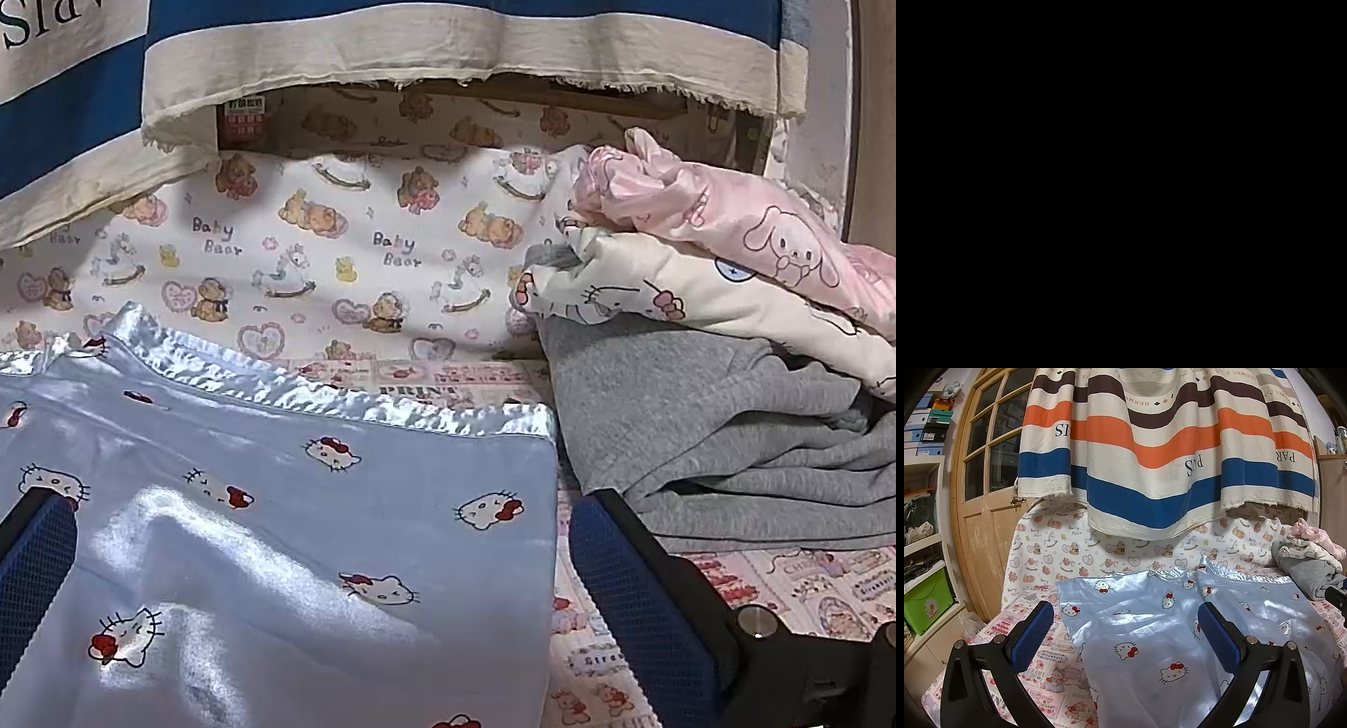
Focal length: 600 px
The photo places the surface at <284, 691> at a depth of 16.5 centimeters.
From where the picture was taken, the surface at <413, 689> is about 18.1 centimeters away.
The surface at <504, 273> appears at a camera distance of 45.3 centimeters.
